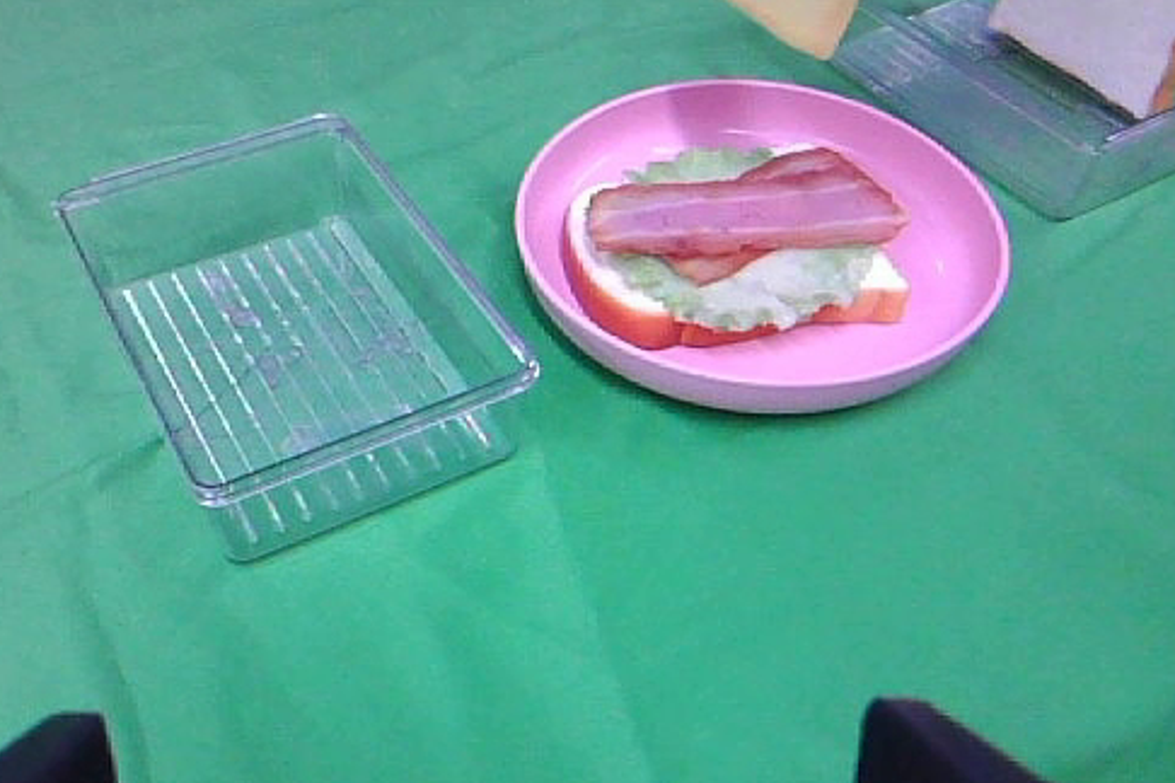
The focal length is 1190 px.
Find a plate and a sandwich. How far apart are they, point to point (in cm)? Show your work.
Plate: pixel (951, 252), depth: about 53.3 cm
Sandwich: pixel (724, 245), depth: about 50.5 cm
Difference in the image plane: about 10.6 cm
Depth difference = 53.3 - 50.5 = 2.8 cm
Total distance = sqrt(difference in the image plane^2 + depth difference^2) = sqrt(10.6^2 + 2.8^2) = 11.0 cm
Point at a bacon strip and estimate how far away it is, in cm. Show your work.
Location: (811, 196)
Edge pixels: (588, 216), (889, 192)
Size in pixels = sqrt((889 - 588)^2 + (216 - 192)^2) = 302 px
True size: about 13.2 cm
Distance = focal length * true size / size in pixels = 1190 * 13.2 / 302 = 52.0 cm
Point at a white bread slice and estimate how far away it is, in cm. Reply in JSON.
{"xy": [1118, 20], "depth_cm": 60.8}
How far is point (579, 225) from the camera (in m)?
0.530
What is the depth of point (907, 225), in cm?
55.2
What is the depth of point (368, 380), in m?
0.499
